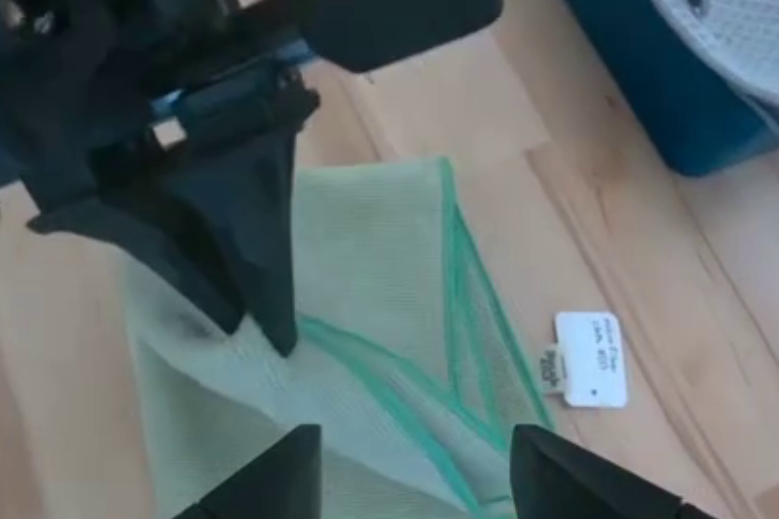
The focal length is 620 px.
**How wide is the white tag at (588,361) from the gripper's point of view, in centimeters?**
4.4 centimeters

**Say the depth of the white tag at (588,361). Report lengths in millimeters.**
319 millimeters

